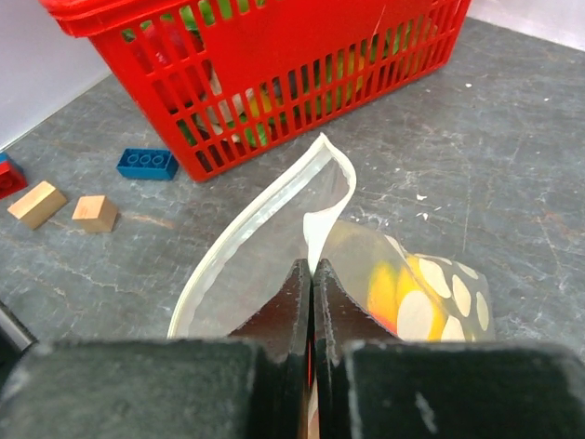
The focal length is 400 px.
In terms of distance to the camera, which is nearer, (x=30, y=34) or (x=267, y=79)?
(x=267, y=79)

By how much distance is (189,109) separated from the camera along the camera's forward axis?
0.380m

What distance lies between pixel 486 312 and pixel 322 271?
0.285 m

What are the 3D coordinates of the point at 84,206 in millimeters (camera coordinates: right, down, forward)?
(-224, -14, 447)

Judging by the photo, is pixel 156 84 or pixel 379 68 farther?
pixel 379 68

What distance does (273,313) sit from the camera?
93 mm

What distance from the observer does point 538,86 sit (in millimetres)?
508

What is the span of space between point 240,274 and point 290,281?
0.121 meters

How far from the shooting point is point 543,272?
1.213ft

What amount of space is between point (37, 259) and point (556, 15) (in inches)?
29.24

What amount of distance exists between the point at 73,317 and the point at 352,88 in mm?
390

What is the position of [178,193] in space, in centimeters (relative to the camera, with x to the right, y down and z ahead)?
(-13.3, -3.0, 48.0)

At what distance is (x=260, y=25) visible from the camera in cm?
34.5

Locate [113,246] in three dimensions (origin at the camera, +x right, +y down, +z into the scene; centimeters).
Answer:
(-19.4, 2.9, 45.0)

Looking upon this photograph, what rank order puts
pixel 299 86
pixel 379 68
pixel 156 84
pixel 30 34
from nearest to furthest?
pixel 156 84 < pixel 299 86 < pixel 379 68 < pixel 30 34

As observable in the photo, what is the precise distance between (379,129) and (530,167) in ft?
0.587

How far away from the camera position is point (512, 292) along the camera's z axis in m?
0.363

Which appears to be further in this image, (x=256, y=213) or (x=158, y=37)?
(x=158, y=37)

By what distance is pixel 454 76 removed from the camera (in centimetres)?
53.6

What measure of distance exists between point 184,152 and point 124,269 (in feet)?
0.456

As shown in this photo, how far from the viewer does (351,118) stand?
514 mm

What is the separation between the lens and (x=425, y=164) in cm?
45.9

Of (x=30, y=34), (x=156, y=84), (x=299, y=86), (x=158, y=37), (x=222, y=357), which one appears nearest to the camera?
(x=222, y=357)
